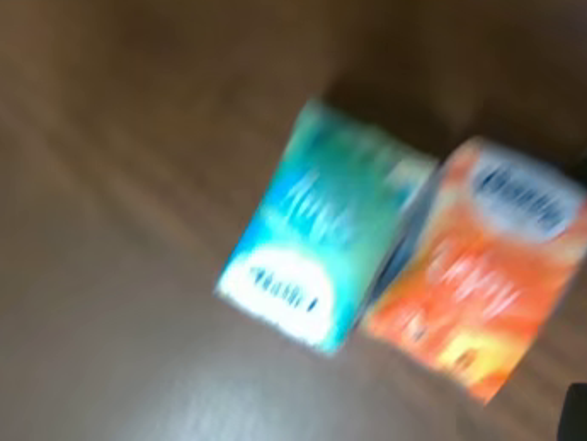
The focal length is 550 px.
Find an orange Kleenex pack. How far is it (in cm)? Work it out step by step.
Position in the image: (482, 266)
Opposite edges: (415, 224), (554, 307)
Apparent size = sqrt((554 - 415)^2 + (307 - 224)^2) = 162 px
Actual size: about 5.0 cm
Distance from the camera = focal length * actual size / apparent size = 550 * 5.0 / 162 = 17.0 cm
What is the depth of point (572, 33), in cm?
19.9
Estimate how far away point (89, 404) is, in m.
0.25
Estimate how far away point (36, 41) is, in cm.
24.9
